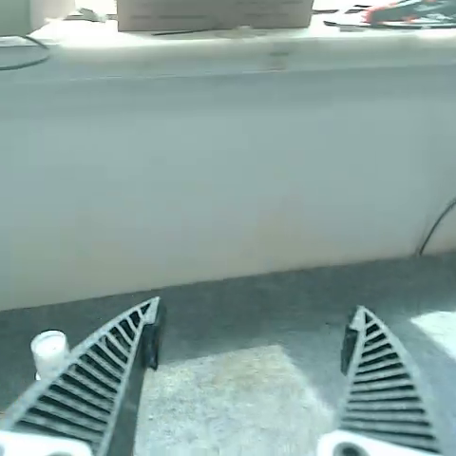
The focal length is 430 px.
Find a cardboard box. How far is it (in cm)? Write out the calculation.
Pixel: (137, 14)
Edges: (117, 15), (311, 15)
Size in the image = 311 - 117 = 194 px
Physical size ~ 17.3 cm
Distance = focal length * physical size / size in the image = 430 * 17.3 / 194 = 38.3 cm
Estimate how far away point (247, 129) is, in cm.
41.5
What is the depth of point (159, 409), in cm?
35.1
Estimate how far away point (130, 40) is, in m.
0.341
